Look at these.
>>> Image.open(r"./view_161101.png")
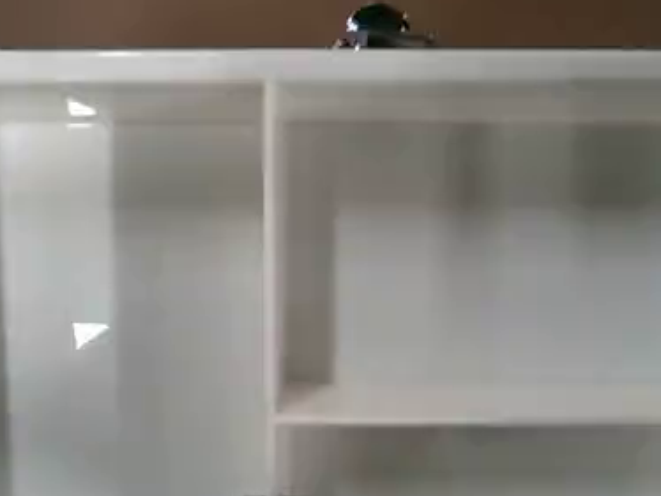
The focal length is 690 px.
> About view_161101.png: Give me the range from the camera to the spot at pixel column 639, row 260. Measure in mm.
168 millimeters
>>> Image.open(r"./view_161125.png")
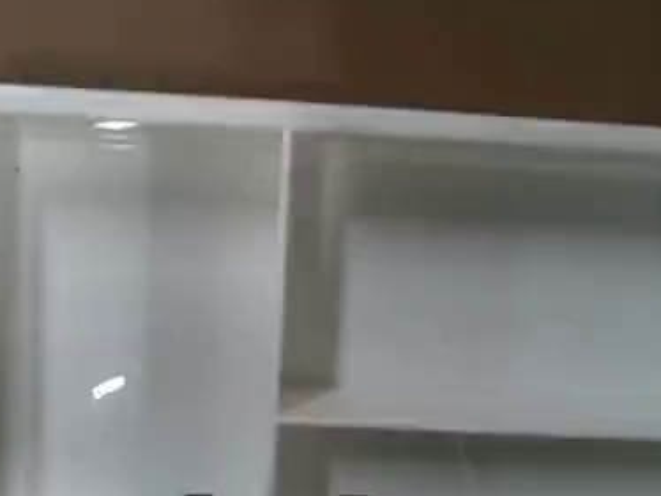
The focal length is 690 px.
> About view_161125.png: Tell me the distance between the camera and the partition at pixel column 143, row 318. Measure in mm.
186 millimeters
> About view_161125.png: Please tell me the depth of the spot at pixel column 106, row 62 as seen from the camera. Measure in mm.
185 millimeters
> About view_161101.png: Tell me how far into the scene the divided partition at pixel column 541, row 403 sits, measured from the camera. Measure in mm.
162 millimeters
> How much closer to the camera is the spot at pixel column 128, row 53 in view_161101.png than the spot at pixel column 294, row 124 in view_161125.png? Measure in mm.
25 millimeters
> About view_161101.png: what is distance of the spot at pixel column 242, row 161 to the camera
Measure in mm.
168 millimeters
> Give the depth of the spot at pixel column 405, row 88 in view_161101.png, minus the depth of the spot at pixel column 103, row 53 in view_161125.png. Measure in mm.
-57 millimeters
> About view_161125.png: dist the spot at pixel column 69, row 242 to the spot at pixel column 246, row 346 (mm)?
56 millimeters
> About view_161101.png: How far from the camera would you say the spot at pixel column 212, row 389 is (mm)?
172 millimeters
